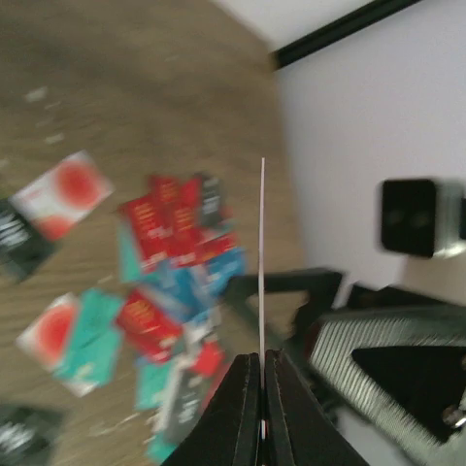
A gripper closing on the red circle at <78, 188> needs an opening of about 1.7 in.
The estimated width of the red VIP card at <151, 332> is 1.9 in.
